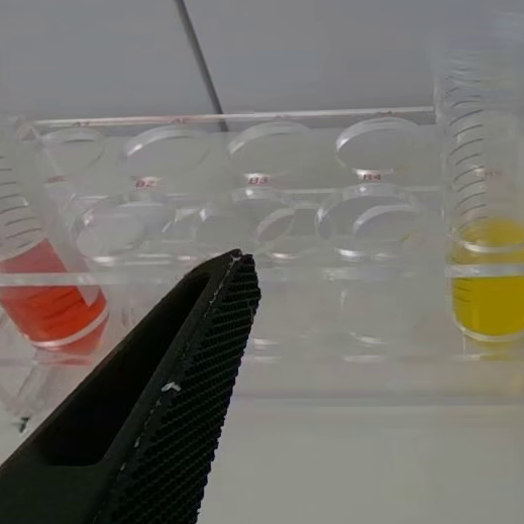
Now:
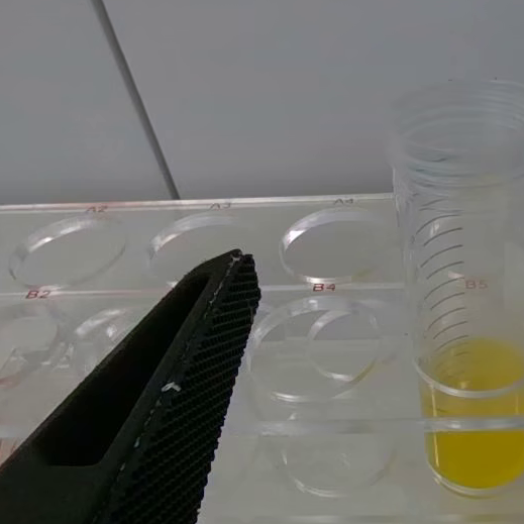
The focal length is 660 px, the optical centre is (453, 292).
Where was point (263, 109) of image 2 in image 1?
[302, 41]
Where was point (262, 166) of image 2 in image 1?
[300, 93]
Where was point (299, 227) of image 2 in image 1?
[348, 134]
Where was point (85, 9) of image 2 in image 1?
out of view
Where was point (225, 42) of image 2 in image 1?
out of view
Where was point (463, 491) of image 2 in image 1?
[482, 338]
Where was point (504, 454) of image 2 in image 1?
[514, 305]
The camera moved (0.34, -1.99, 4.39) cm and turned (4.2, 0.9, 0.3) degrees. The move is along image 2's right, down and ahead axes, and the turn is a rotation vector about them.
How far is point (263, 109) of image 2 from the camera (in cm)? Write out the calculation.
Match in image 1: (302, 41)
Lens distortion: small
Corrected for the turn = (302, 41) rotated by (-4.2, -0.9, -0.3) degrees = (294, 95)
Disparity in x = 294 - 263 = 31 px
Pixels from centre = 294 - 453 = -159 px
Depth = (focal length * move right - pixels from centre * move ahead) / disparity = (660 * 0.34 - (-159) * 4.39) / 31 = (224.4 - (-698.01)) / 31 = 922.41 / 31 = 29.8 cm
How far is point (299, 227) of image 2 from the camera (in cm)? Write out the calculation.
Match in image 1: (348, 134)
Lens distortion: small
Corrected for the turn = (348, 134) rotated by (-4.2, -0.9, -0.3) degrees = (338, 185)
Disparity in y = 185 - 227 = -42 px
Pixels from centre = 185 - 292 = -107 px
Depth = (focal length * move down - pixels from centre * move ahead) / disparity = (660 * (-1.99) - (-107) * 4.39) / (-42) = (-1313.4 - (-469.73)) / (-42) = -843.67 / (-42) = 20.1 cm
